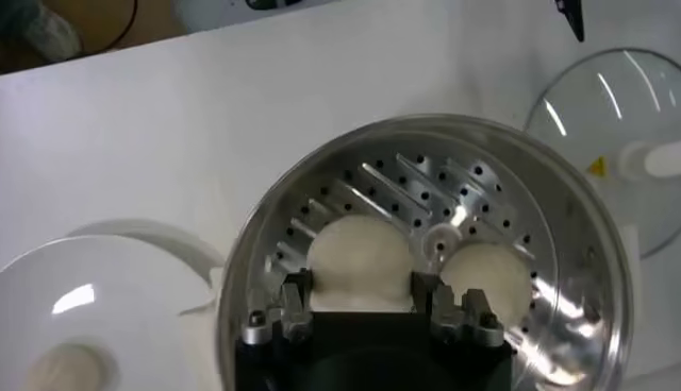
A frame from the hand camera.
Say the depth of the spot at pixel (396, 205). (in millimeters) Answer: 303 millimeters
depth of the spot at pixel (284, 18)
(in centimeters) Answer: 42.7 centimeters
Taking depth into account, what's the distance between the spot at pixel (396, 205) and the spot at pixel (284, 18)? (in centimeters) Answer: 28.5 centimeters
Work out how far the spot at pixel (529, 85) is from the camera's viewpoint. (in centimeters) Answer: 46.4 centimeters
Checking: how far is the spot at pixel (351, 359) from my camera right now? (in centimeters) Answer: 12.9 centimeters
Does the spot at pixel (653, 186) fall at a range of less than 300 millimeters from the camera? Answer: No
